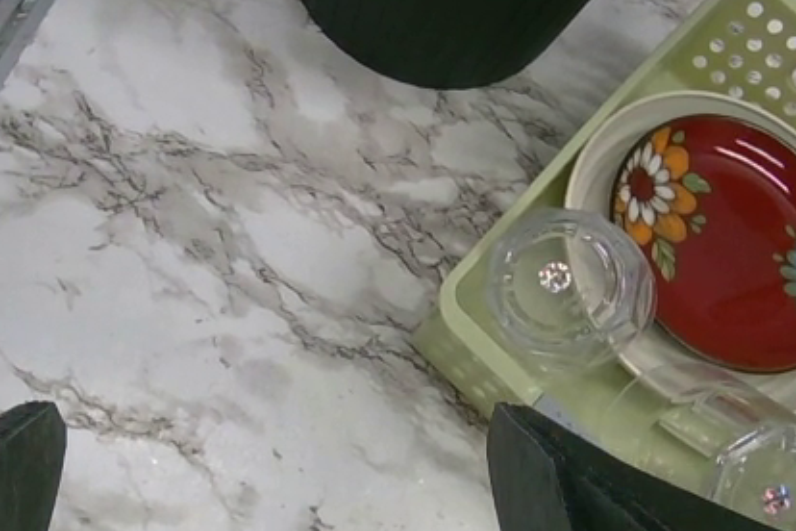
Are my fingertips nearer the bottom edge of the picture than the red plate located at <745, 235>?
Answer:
yes
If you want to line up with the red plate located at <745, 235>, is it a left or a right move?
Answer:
right
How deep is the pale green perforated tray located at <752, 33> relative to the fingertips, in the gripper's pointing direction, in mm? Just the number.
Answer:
333
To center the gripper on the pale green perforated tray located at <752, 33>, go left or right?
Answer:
right
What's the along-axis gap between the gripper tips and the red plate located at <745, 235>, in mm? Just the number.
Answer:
248
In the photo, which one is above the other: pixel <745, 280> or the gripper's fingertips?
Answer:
pixel <745, 280>
